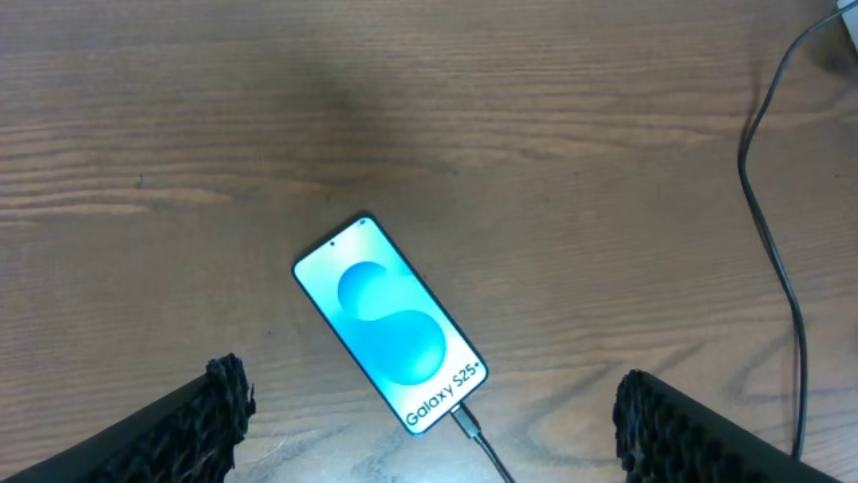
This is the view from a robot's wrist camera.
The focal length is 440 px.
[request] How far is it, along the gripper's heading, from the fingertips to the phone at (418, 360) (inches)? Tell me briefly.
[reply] Still 7.0 inches.
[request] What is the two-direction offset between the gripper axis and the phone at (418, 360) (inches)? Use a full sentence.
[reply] It's 0.4 inches to the left and 5.8 inches down in the gripper's frame.
